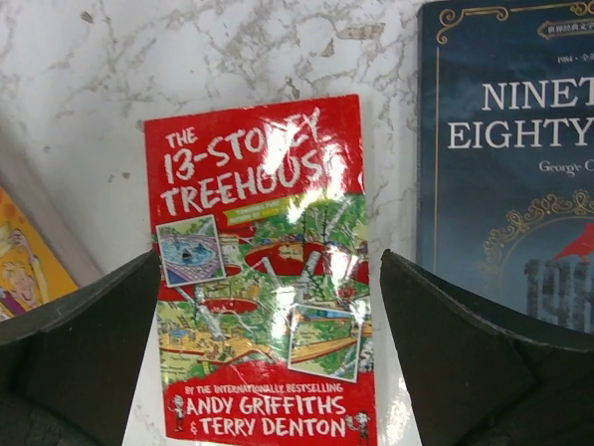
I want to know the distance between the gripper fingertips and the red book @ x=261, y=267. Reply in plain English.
The red book @ x=261, y=267 is located 7.4 cm from the end effector's fingertips.

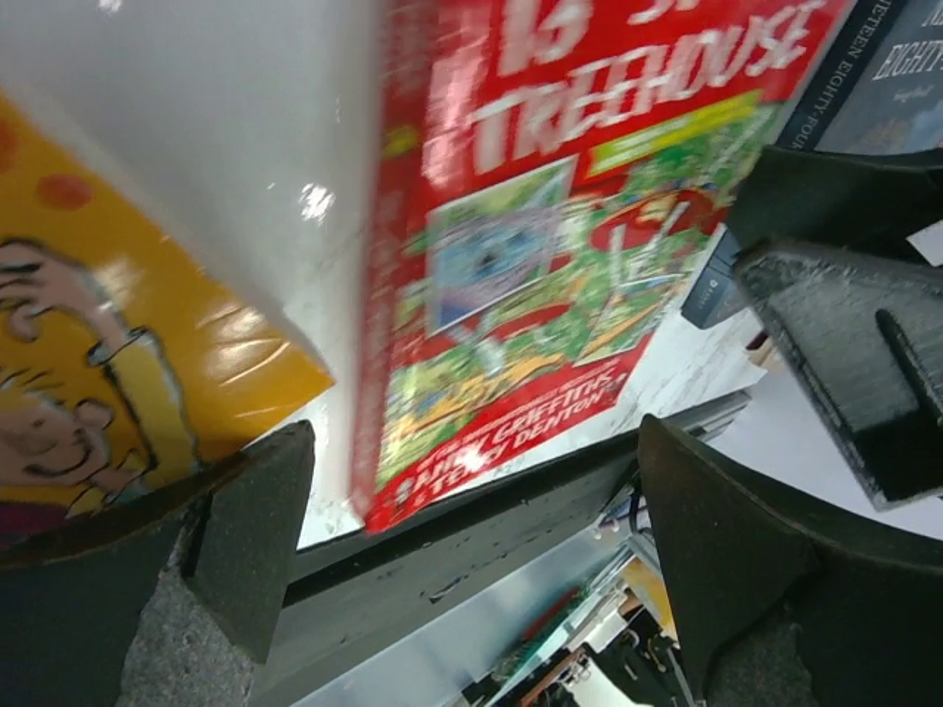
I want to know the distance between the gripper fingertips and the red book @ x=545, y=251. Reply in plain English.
The red book @ x=545, y=251 is located 4.9 cm from the end effector's fingertips.

